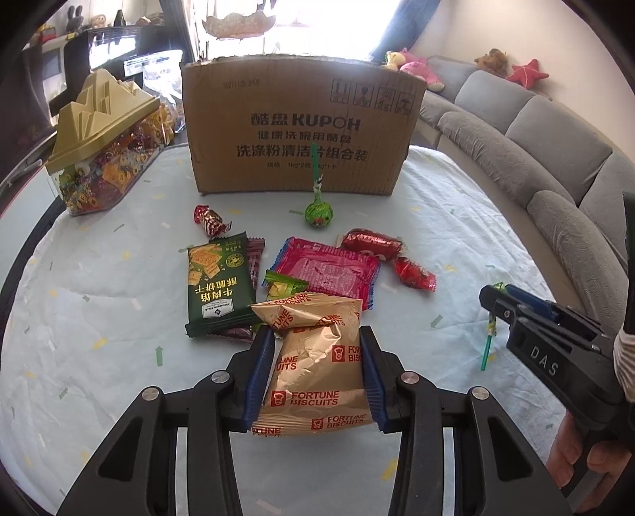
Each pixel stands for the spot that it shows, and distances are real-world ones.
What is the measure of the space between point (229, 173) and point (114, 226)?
0.154m

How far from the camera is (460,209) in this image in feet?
0.942

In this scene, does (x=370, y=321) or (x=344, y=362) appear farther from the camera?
(x=370, y=321)

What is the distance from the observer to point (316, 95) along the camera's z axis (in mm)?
176

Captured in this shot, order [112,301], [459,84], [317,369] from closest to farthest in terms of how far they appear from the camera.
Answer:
[317,369]
[112,301]
[459,84]

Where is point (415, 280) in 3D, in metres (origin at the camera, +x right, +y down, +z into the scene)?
(0.083, 0.009, 0.189)

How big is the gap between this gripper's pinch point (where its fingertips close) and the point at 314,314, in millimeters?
28

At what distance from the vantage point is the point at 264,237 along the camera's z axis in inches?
8.52

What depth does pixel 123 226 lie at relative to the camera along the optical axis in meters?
0.212

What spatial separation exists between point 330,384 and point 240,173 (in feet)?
0.736

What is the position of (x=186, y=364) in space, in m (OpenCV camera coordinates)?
(-0.085, 0.063, 0.138)

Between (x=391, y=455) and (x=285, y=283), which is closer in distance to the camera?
(x=391, y=455)

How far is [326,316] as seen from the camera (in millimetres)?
107

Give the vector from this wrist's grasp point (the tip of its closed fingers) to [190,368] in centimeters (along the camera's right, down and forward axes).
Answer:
(-8.2, 3.0, 0.7)

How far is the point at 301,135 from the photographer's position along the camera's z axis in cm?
20.9

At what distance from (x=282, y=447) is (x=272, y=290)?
0.102 metres

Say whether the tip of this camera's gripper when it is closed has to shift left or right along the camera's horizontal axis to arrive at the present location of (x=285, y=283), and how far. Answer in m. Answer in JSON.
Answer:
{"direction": "left", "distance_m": 0.020}

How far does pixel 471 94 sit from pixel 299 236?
209.4 cm

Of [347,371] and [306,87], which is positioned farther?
[306,87]

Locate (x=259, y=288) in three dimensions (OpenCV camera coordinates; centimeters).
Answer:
(-4.2, 1.4, 18.2)

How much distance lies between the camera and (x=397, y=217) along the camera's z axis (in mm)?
256

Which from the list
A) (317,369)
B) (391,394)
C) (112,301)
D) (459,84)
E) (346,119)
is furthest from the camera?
(459,84)

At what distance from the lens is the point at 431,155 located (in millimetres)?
380

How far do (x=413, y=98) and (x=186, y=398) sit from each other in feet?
0.892

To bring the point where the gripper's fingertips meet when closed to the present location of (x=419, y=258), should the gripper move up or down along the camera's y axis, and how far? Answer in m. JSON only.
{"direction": "up", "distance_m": 0.046}

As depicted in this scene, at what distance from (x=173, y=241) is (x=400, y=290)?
21.1 centimetres

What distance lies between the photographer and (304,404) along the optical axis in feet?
0.280
